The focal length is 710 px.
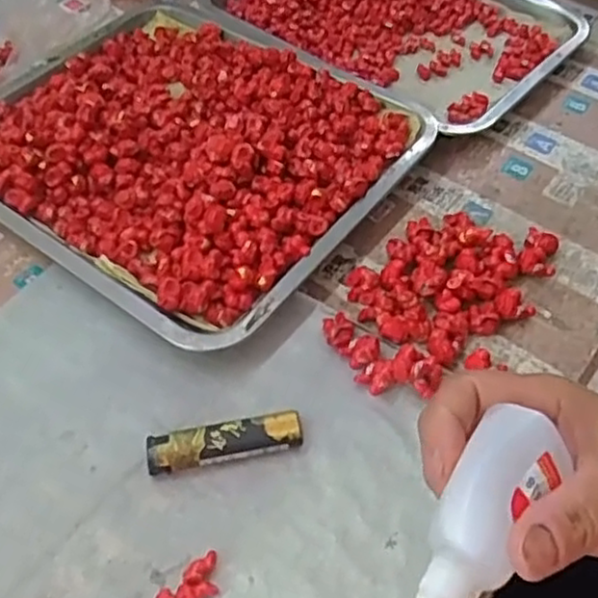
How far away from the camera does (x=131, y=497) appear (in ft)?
1.22

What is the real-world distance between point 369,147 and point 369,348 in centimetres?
16.0

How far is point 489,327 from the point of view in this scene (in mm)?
414

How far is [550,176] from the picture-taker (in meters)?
0.50

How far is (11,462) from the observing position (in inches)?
15.13

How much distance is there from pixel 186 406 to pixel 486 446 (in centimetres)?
18.5

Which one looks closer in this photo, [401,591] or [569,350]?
[401,591]

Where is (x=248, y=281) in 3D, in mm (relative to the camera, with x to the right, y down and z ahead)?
(-30, -11, 430)

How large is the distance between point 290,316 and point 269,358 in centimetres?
3.2

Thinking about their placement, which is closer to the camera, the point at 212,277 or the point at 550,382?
the point at 550,382

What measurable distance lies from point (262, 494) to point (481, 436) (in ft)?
0.46

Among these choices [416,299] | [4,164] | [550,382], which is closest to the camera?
[550,382]

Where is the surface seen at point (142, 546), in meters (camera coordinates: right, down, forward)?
(-0.075, 0.118, 0.356)

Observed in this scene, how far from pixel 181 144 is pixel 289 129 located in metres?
0.08

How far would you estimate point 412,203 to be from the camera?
491mm

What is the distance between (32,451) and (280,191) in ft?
0.70

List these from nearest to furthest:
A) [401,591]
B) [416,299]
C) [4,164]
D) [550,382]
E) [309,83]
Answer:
[550,382] → [401,591] → [416,299] → [4,164] → [309,83]

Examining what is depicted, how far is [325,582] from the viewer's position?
1.129ft

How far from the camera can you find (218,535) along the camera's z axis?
0.36 m

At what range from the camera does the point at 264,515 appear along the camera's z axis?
36.4 centimetres

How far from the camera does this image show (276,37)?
577mm

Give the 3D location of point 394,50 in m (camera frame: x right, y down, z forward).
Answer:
(0.083, -0.215, 0.591)

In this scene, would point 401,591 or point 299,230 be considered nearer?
point 401,591
